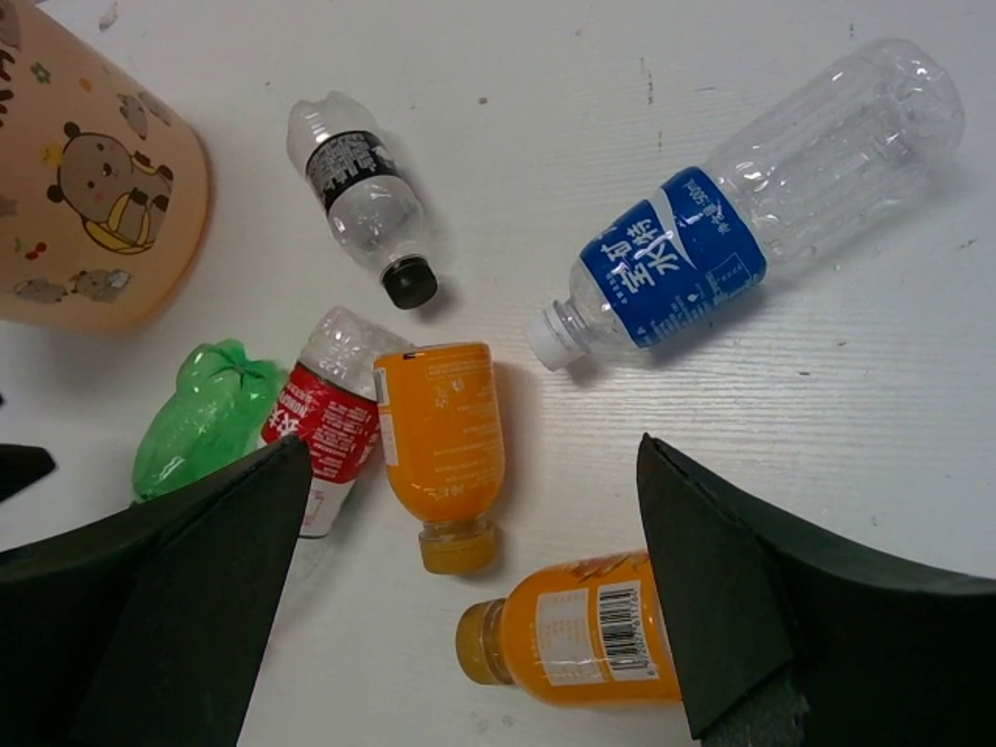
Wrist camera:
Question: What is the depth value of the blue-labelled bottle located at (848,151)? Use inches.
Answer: 10.6 inches

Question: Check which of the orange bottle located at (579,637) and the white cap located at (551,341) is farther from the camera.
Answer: The white cap

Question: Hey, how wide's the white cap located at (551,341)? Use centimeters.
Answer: 2.8 centimeters

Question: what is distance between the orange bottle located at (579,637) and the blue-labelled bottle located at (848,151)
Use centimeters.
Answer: 24.3 centimeters

